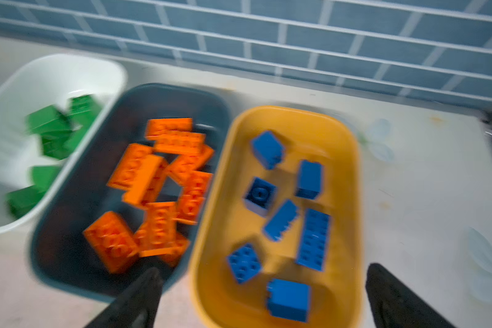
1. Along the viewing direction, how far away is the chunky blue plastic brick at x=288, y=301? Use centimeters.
Around 21.6 cm.
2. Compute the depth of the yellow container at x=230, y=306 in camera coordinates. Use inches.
Around 9.2 in.
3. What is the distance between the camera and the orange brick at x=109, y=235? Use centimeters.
Around 25.2 cm.
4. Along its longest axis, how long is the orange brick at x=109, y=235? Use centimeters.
Around 7.0 cm.
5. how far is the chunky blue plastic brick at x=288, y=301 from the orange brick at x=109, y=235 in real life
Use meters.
Around 0.221 m.
